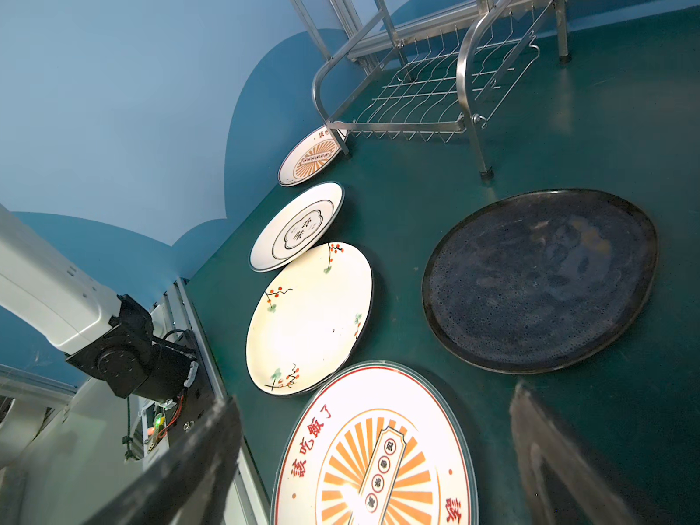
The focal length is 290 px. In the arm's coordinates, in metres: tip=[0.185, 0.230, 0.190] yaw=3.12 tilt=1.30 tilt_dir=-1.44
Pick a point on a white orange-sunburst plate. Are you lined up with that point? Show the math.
White orange-sunburst plate: pixel (350, 478)
Spot straight below the gripper: (487, 488)
Gap right in the picture ≈ -0.110 m
Gap up in the picture ≈ 0.014 m
Picture right, in the arm's axes = (cos(yaw), sin(yaw)) = (cos(3.12), sin(3.12)) = (-1.000, 0.022)
Picture up, in the arm's axes = (-sin(yaw), cos(yaw)) = (-0.022, -1.000)
Move = gap right × picture right + gap up × picture up = -0.110 × (-1.000, 0.022) + 0.014 × (-0.022, -1.000) = (0.110, -0.016) m
Goal = tip + move = (0.185, 0.230) + (0.110, -0.016) = (0.295, 0.214) m
Length of the move = √(0.110² + (-0.016)²) = 0.111 m
Lined up (within 0.02 m)? 0.111 ≥ 0.02, so no
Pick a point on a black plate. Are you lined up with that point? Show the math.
Black plate: pixel (539, 274)
Spot straight below the gripper: (487, 488)
Gap right in the picture ≈ 0.090 m
Gap up in the picture ≈ 0.137 m
Picture right, in the arm's axes = (cos(yaw), sin(yaw)) = (cos(3.12), sin(3.12)) = (-1.000, 0.022)
Picture up, in the arm's axes = (-sin(yaw), cos(yaw)) = (-0.022, -1.000)
Move = gap right × picture right + gap up × picture up = 0.090 × (-1.000, 0.022) + 0.137 × (-0.022, -1.000) = (-0.093, -0.135) m
Goal = tip + move = (0.185, 0.230) + (-0.093, -0.135) = (0.092, 0.095) m
Length of the move = √((-0.093)² + (-0.135)²) = 0.164 m
Lined up (within 0.02 m)? 0.164 ≥ 0.02, so no
